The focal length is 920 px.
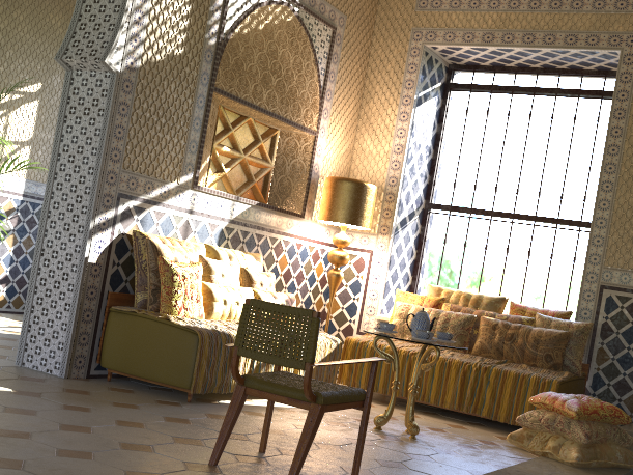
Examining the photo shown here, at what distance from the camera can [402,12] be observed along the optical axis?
13.5 meters

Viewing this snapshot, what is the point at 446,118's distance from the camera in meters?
14.0

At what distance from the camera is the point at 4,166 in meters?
14.6

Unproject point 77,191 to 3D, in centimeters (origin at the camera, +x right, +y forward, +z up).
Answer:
(-242, 941, 46)

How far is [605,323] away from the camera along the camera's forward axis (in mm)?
11473

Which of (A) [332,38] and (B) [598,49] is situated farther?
(A) [332,38]

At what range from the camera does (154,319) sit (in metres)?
9.19

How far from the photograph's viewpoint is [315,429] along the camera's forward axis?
6249mm

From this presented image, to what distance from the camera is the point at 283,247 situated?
40.5ft

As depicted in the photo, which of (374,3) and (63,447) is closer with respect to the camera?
(63,447)

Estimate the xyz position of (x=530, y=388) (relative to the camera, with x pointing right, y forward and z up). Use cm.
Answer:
(249, 1051, -175)

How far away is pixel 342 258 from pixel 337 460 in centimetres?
541

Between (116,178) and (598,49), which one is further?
(598,49)

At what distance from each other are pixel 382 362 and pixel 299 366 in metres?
5.42

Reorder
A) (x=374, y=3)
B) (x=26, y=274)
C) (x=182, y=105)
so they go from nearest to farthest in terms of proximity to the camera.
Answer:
(x=182, y=105), (x=374, y=3), (x=26, y=274)

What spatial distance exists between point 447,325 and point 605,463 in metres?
3.09

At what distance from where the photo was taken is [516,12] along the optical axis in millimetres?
12612

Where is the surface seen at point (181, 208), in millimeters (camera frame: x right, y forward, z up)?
(-1517, 10456, 317)

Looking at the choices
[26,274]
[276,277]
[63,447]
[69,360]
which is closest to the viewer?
[63,447]

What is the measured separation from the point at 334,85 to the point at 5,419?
24.5 feet

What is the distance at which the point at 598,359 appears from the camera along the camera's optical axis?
11458 millimetres

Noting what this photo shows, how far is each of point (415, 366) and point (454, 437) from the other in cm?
92

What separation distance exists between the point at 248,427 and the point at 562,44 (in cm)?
706
